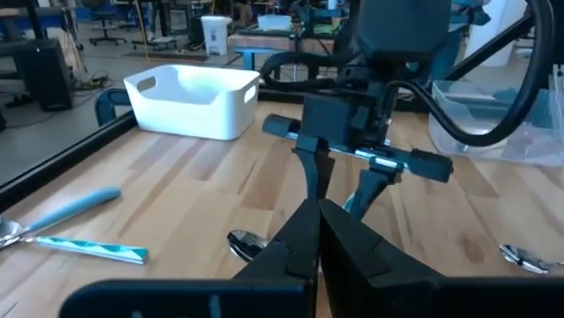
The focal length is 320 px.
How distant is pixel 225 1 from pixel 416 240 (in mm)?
5548

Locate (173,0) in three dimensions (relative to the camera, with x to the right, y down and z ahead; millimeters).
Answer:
(-1678, -2453, 4923)

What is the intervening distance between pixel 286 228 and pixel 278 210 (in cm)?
26.6

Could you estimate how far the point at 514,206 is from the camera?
35.3 cm

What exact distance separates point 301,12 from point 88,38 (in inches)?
192.26

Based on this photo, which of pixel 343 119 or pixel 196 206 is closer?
pixel 343 119

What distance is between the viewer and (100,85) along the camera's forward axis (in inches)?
145.74

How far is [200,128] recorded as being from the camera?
50.3 centimetres

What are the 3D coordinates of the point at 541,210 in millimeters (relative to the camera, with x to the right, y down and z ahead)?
(294, 59, 348)

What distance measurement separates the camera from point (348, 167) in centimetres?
42.9

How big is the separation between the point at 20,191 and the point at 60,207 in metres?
0.057

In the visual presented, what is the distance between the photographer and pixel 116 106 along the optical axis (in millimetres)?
577

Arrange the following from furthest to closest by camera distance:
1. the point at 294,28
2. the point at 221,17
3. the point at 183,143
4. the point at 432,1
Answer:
the point at 221,17, the point at 294,28, the point at 183,143, the point at 432,1

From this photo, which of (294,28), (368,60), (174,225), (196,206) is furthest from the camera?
(294,28)

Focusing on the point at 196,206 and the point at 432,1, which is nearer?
the point at 432,1

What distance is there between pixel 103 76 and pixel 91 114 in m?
0.973

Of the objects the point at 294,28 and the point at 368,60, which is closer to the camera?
the point at 368,60

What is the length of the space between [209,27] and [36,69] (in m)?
2.442

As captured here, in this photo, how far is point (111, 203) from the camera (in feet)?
1.146

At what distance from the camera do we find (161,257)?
0.279 m

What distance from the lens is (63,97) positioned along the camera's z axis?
315.1 cm

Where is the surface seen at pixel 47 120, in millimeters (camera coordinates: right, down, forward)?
(-2112, -343, 2884)

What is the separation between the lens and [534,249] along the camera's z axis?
11.58 inches
